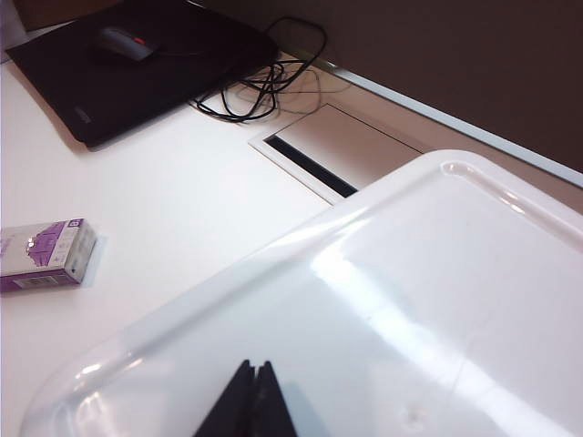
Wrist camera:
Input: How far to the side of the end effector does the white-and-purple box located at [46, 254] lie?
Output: Measured sideways from the fingers, the position of the white-and-purple box located at [46, 254] is 19.4 centimeters to the left.
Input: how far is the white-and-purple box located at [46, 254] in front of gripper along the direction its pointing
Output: To be level with the white-and-purple box located at [46, 254], the gripper must still advance 20.0 centimeters.
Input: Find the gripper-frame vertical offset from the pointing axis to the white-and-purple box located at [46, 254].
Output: The TCP, moving up or down in the tool frame to center on the white-and-purple box located at [46, 254], needs to go 11.6 centimeters down.
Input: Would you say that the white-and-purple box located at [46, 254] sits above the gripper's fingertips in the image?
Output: Yes.
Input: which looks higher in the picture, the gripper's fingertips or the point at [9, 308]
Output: The point at [9, 308] is higher in the picture.
